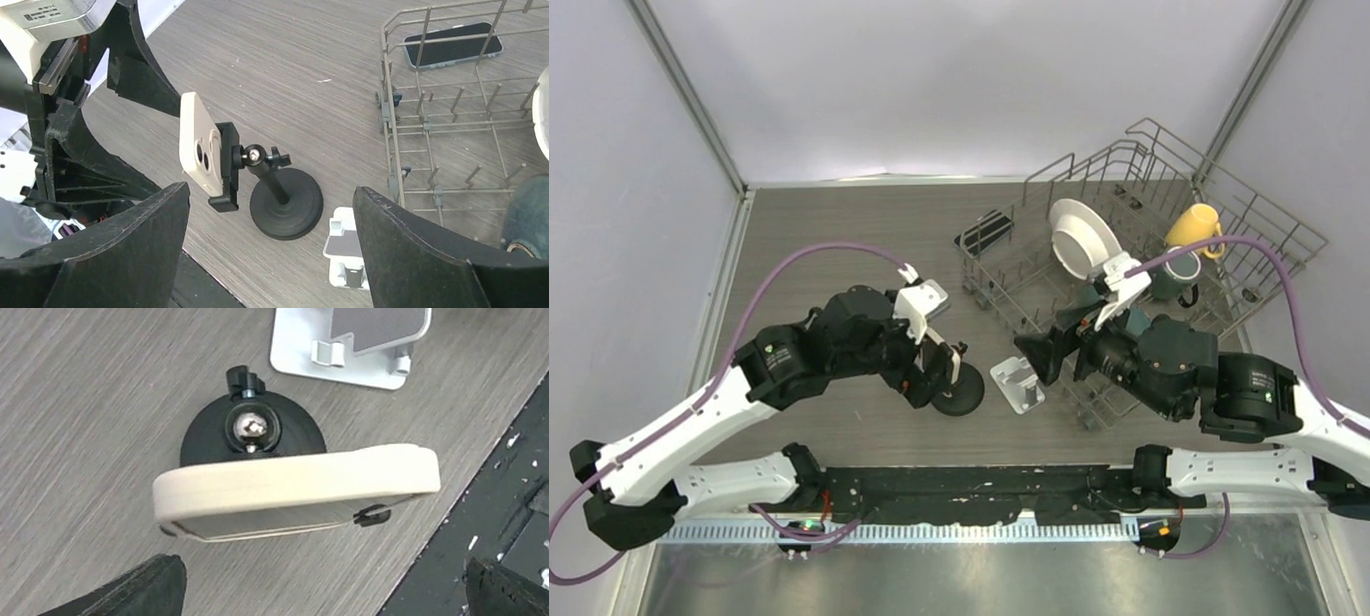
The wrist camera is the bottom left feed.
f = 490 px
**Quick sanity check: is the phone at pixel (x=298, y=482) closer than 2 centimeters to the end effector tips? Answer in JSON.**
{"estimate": false}

